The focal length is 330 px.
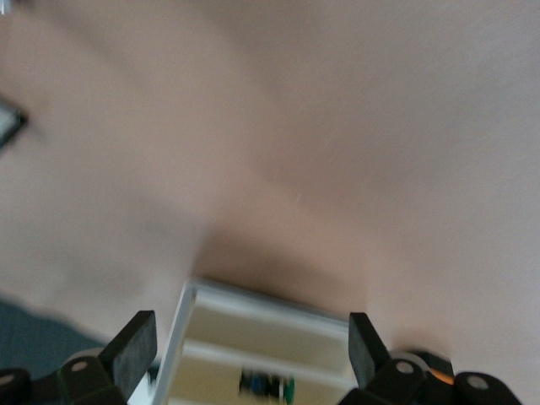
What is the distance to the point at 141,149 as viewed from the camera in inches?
11.44

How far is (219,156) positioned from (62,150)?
6.06 inches

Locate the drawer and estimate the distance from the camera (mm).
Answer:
(270,302), 475 mm

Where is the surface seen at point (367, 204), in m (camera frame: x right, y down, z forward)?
(0.088, -0.001, 0.303)

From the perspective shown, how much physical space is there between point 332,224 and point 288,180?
73 mm

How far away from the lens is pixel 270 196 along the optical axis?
0.313 metres

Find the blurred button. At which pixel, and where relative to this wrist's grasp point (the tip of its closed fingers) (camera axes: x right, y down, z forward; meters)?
[266,384], offset (0.001, 0.194, 0.304)

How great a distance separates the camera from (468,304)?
41.3cm

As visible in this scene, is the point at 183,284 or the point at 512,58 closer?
the point at 512,58

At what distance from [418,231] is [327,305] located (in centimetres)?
19.9

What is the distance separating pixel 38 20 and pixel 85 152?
115 millimetres

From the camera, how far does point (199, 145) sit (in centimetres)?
27.8

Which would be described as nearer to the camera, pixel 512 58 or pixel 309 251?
pixel 512 58

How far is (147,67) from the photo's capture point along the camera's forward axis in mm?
229

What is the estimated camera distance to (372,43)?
19.7 centimetres

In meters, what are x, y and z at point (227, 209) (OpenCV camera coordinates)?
(-0.047, 0.004, 0.338)

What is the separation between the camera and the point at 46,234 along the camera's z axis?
1.406 ft

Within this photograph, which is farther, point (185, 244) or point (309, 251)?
point (185, 244)

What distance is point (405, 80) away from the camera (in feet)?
0.693
